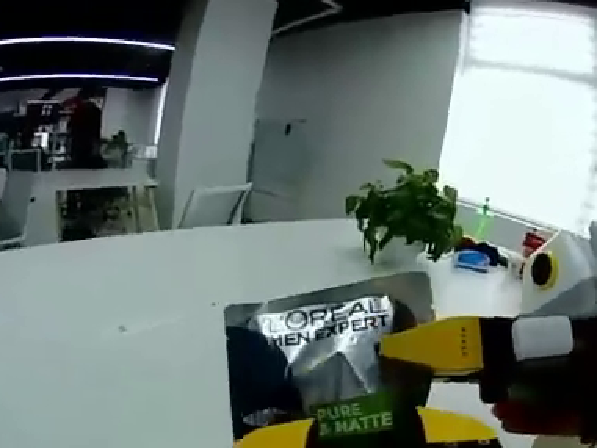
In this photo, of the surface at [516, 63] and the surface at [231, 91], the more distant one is the surface at [231, 91].
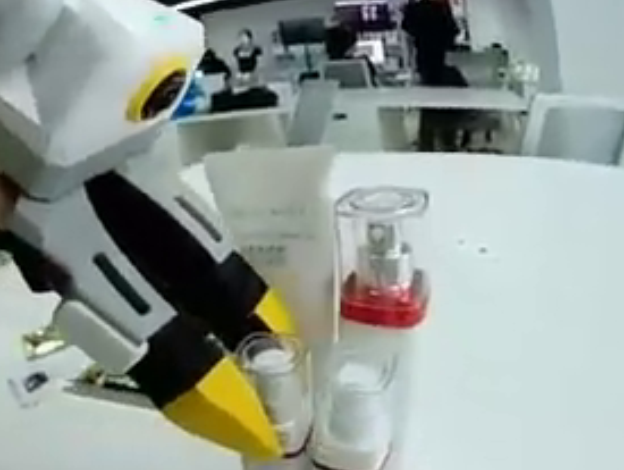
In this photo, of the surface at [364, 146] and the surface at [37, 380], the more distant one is the surface at [364, 146].
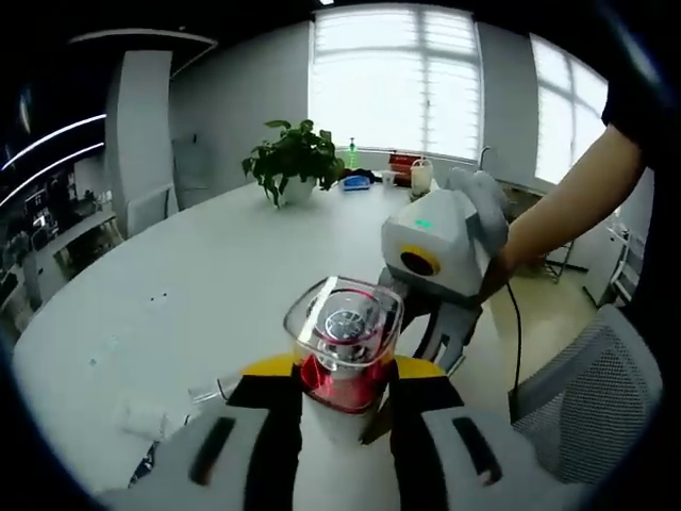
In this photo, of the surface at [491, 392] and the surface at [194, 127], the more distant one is the surface at [194, 127].
